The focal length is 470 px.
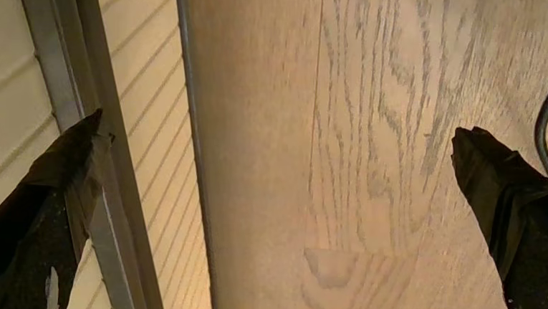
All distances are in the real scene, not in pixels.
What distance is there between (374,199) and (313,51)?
0.178m

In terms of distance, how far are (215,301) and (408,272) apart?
10.04 inches

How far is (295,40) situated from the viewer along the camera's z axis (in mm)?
411

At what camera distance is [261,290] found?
1.990 ft

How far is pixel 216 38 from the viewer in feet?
1.362

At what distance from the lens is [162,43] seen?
271 mm

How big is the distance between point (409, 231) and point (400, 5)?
25.2 centimetres

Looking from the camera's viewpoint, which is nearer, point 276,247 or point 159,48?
point 159,48

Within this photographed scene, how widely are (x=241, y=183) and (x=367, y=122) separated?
5.92 inches

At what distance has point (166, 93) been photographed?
0.916ft

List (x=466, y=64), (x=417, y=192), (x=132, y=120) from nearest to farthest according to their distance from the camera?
(x=132, y=120), (x=466, y=64), (x=417, y=192)

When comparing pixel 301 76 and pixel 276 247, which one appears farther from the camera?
pixel 276 247

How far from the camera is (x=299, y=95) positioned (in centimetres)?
44.1

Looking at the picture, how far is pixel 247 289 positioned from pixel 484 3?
42.5 cm

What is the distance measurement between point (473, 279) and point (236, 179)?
0.302m

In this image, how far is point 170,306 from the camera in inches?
12.39

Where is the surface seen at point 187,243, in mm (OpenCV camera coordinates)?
(-66, 67, 349)

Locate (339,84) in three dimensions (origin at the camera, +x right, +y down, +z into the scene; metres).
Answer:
(0.058, -0.064, 0.431)

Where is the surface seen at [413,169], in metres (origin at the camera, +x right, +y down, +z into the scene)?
(0.138, 0.015, 0.476)

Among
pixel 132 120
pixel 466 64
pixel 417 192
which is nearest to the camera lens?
pixel 132 120

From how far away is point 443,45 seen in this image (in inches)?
15.80

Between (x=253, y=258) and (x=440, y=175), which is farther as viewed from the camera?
(x=253, y=258)

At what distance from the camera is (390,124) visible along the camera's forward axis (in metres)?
0.449
